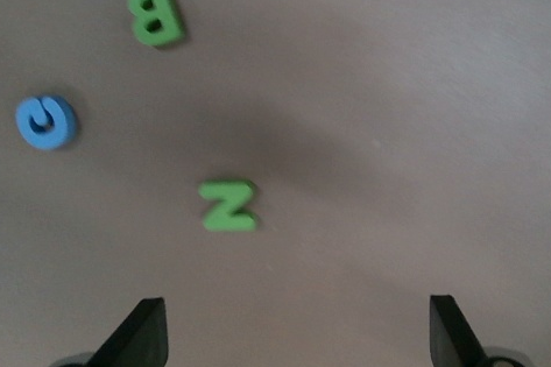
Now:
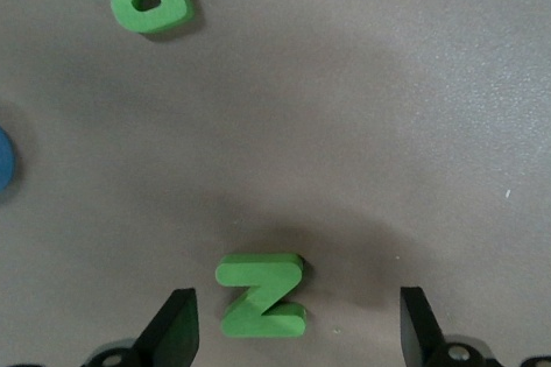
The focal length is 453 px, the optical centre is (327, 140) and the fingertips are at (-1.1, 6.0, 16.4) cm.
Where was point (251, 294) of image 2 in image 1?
[222, 204]
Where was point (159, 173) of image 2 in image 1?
[165, 130]
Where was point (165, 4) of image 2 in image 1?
[166, 28]
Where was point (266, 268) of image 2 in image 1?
[230, 188]
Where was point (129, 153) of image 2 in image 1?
[146, 118]
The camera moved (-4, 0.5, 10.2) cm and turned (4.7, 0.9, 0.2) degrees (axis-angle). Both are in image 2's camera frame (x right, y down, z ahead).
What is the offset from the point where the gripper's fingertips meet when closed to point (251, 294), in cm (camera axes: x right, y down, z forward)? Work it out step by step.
In image 1: (222, 204)
Lens distortion: small
Corrected for the turn = (222, 204) rotated by (-4.7, -0.9, -0.2) degrees = (213, 243)
Shift in y = 243 - 294 = -51 px
Pixels from centre = 243 - 140 = 103 px
Depth = (focal length × move down - pixels from centre × move ahead) / shift = (453 × 0.5 - 103 × 10.2) / (-51) = (226.5 - 1050.6) / (-51) = -824.1 / (-51) = 16.2 cm
Right of the camera = (x - centre x) × depth / focal length = (251 - 327) × 16.2 / 453 = -2.7 cm
Down from the camera = (y - centre y) × depth / focal length = (294 - 140) × 16.2 / 453 = 5.5 cm
Offset = (right, down, depth) - fingertips = (-2.7, 5.5, 16.2) - (-1.1, 6.0, 16.4) = (-1.6, -0.5, -0.2) cm
Between the fingers? yes
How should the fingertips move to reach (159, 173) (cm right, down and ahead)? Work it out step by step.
In image 1: (165, 130)
Lens distortion: small
Corrected for the turn = (165, 130) rotated by (-4.7, -0.9, -0.2) degrees = (157, 168)
Shift in y = 168 - 173 = -5 px, too small to triangulate
Estimated depth ≈ 16.6 cm
Right of the camera = (x - centre x) × depth / focal length = (159 - 327) × 16.6 / 453 = -6.2 cm
Down from the camera = (y - centre y) × depth / focal length = (173 - 140) × 16.6 / 453 = 1.2 cm
Offset = (right, down, depth) - fingertips = (-6.2, 1.2, 16.6) - (-1.1, 6.0, 16.4) = (-5.1, -4.8, 0.2) cm
Between the fingers? no
